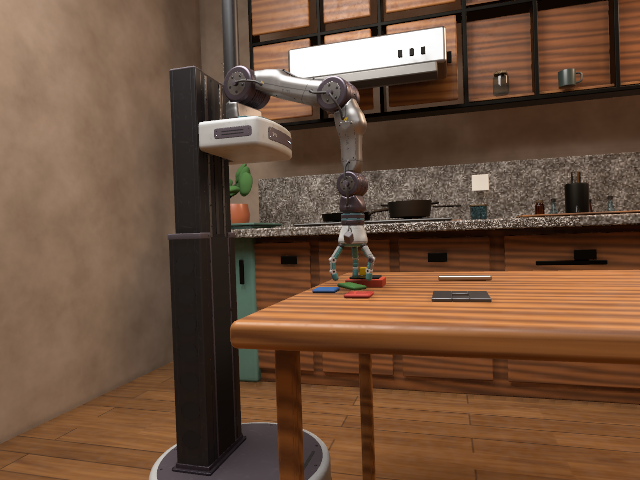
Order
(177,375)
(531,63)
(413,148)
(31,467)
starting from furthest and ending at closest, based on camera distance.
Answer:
(413,148)
(531,63)
(31,467)
(177,375)

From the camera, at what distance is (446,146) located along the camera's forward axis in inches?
127.79

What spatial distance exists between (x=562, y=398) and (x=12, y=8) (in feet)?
10.80

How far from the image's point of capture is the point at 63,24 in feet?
7.90

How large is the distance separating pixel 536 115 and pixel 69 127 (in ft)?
9.59

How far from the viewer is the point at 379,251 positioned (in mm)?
2491

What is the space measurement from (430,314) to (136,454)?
5.339 feet

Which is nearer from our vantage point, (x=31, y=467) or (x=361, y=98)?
(x=31, y=467)

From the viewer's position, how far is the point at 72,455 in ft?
6.14

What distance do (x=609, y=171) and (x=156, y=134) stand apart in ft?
9.59

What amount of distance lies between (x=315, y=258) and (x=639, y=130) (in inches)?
89.49

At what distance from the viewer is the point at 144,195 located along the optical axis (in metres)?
3.01

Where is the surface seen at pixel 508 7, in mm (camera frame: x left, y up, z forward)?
(-1116, 1377, 2659)

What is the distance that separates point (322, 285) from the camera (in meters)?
1.28

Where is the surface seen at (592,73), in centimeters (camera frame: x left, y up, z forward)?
(-157.4, 96.2, 259.3)

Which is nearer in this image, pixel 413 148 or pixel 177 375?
pixel 177 375

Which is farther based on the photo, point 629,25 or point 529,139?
point 529,139

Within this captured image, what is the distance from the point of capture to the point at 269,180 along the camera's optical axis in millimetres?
3242

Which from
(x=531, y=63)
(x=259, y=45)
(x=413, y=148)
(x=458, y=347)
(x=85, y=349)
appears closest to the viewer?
(x=458, y=347)

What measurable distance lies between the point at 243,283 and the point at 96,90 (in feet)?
4.65

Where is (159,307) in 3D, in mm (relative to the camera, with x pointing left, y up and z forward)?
(1118, -470, 3129)

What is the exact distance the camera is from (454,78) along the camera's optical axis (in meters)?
2.68

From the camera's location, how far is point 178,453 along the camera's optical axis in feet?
4.11
